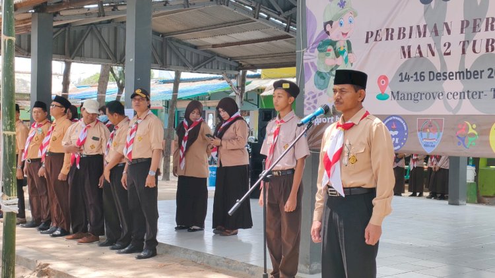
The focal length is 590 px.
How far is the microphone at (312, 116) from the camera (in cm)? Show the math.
Edge pixels: (298, 126), (328, 105)
Real size parallel to the image plane ≈ 27.2 cm
Size in pixels = √((328 - 298)² + (126 - 105)²) = 37 px
Distance from the camera = focal length × real size / size in pixels = 590 × 27.2 / 37 = 433.7 cm
